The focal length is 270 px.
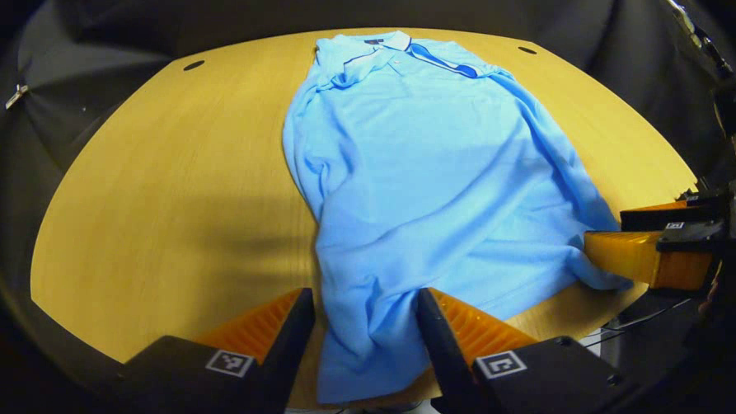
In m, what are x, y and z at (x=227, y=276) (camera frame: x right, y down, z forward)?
(-0.090, 0.054, 0.150)

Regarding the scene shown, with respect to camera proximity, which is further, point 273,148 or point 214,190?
point 273,148

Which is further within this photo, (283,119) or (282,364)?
(283,119)

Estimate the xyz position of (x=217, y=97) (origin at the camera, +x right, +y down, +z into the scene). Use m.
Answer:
(-0.213, -0.169, 0.298)

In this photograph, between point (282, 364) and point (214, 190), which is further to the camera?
point (214, 190)

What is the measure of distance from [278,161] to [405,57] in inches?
11.87

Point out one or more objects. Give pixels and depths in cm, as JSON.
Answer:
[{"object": "light blue polo shirt", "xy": [419, 168], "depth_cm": 20.6}, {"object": "wooden table", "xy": [172, 193], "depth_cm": 19.2}]

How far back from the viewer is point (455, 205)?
0.588 feet

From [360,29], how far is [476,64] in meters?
0.347

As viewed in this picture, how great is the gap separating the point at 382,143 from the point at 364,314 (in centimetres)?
15.8

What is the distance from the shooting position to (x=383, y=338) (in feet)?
0.413

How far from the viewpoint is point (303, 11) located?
0.437 m

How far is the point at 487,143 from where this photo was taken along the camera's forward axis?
0.225m

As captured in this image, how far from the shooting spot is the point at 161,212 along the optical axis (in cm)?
17.8

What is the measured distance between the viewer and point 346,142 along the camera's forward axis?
0.224 meters

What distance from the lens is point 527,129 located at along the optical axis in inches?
9.34

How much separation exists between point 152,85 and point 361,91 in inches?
19.69

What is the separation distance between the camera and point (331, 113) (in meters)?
0.252
